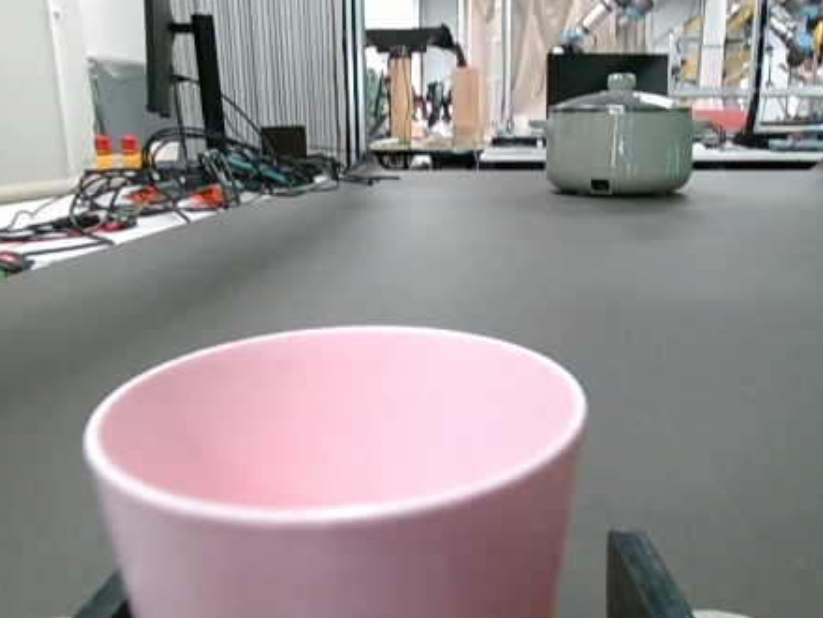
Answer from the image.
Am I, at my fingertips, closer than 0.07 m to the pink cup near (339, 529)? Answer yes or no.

No

